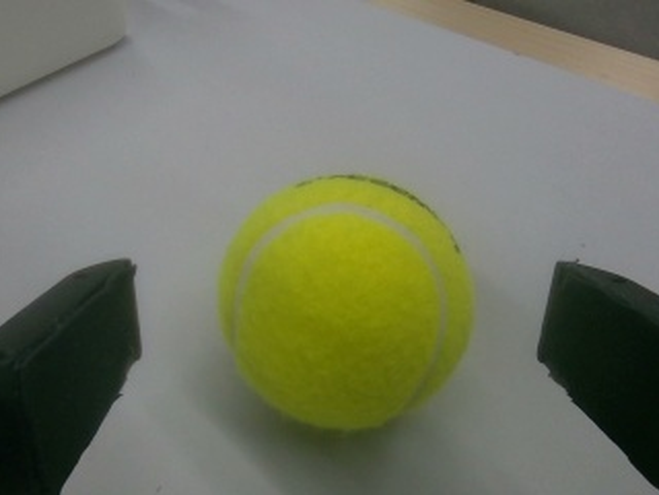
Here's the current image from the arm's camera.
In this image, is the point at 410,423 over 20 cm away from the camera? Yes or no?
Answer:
no
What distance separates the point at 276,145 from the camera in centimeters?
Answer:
21.6 cm
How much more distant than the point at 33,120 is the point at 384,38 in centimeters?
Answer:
6.6 cm
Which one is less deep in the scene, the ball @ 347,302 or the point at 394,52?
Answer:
the ball @ 347,302
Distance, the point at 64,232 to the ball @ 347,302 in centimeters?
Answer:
14.0 cm
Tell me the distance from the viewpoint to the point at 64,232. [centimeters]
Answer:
17.6 cm
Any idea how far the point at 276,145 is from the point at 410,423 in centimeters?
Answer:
13.8 cm
